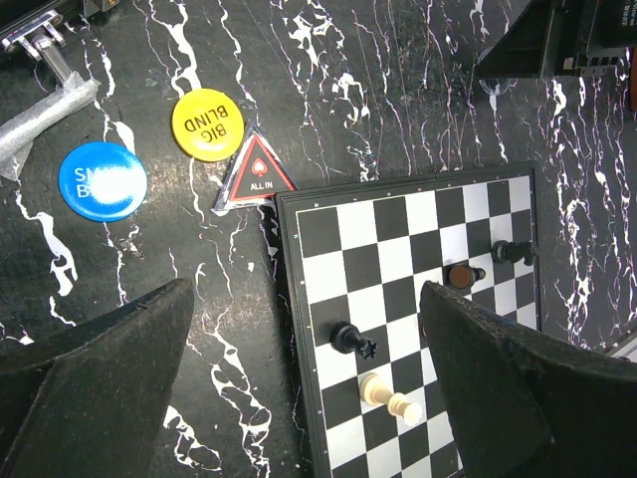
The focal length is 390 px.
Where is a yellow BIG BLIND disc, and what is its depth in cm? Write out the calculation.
Location: (206, 119)
Edge pixels: (172, 124), (243, 124)
Size in the image = 243 - 172 = 71 px
Physical size ≈ 4.9 cm
Depth = focal length · physical size / size in the image = 390 · 4.9 / 71 = 26.9 cm
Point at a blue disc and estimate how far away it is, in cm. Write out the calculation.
Location: (103, 179)
Edge pixels: (103, 142), (103, 221)
Size in the image = 221 - 142 = 79 px
Physical size ≈ 4.9 cm
Depth = focal length · physical size / size in the image = 390 · 4.9 / 79 = 24.2 cm
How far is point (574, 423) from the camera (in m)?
0.063
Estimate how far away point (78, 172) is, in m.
0.237
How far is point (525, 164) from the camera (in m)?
0.418
